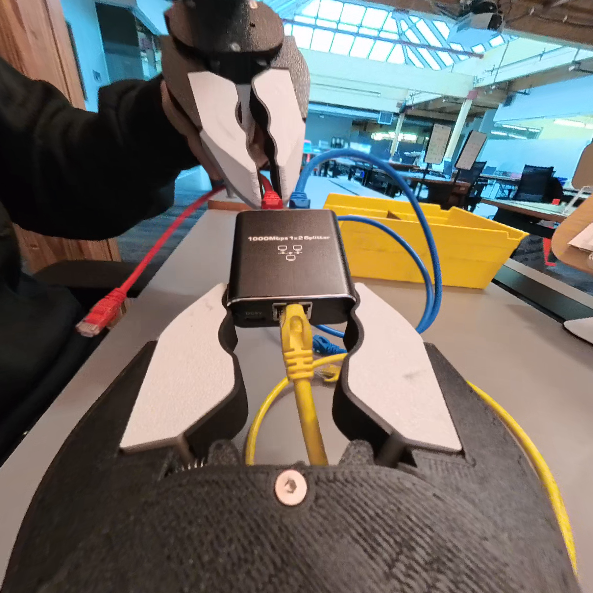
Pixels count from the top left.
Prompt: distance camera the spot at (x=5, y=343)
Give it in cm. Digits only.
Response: 21.1

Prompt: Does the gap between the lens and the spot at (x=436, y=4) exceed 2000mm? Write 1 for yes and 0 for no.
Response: 1

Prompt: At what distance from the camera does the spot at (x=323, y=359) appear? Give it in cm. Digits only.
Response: 22.5

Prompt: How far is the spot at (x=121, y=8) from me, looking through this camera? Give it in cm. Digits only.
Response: 396.2

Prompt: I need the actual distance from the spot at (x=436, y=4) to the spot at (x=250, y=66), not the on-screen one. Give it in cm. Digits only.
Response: 622.1

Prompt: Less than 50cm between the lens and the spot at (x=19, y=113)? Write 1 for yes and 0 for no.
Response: 1

